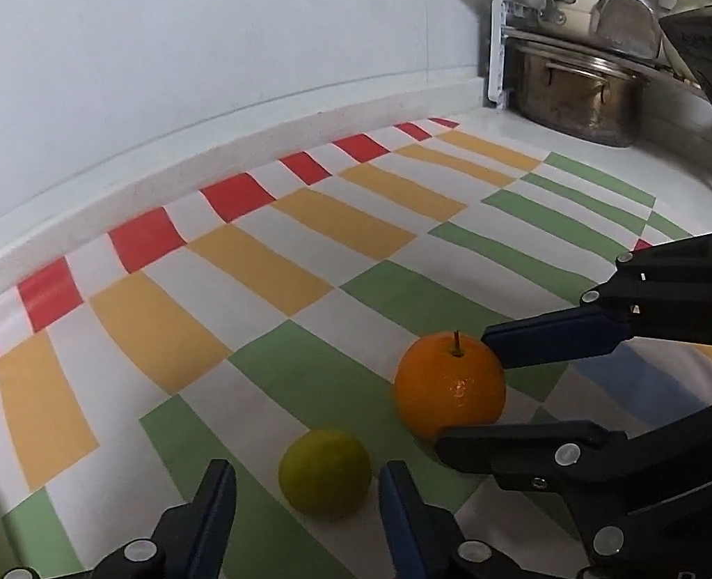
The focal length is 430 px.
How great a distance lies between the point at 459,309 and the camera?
0.687 feet

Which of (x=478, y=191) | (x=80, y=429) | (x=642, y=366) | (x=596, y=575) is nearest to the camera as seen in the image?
(x=596, y=575)

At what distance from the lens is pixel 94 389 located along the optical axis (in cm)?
16.8

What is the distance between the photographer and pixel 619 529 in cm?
6.7

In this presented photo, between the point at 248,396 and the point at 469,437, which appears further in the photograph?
the point at 248,396

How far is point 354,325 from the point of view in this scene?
0.657ft

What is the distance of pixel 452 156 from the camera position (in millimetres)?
385

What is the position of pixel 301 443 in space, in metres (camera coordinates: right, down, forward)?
(-0.017, 0.048, 0.126)

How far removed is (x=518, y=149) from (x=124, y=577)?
0.459 metres

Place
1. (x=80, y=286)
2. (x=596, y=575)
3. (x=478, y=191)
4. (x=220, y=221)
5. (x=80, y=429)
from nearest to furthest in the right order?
1. (x=596, y=575)
2. (x=80, y=429)
3. (x=80, y=286)
4. (x=220, y=221)
5. (x=478, y=191)

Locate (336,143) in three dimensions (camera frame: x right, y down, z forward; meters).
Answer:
(-0.015, -0.135, 0.378)

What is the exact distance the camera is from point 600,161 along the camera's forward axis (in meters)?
0.429

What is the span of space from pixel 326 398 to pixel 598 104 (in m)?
0.528

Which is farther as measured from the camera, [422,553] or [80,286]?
[80,286]

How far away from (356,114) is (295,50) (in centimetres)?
8.9

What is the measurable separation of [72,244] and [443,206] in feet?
0.836

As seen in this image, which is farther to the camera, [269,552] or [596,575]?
[269,552]

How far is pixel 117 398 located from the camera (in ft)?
0.538

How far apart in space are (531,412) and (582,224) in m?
0.194

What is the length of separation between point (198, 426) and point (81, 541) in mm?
66

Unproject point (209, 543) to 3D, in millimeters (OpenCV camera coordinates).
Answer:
(-30, 52, 74)

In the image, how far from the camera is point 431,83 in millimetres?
479

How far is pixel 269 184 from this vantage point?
320mm
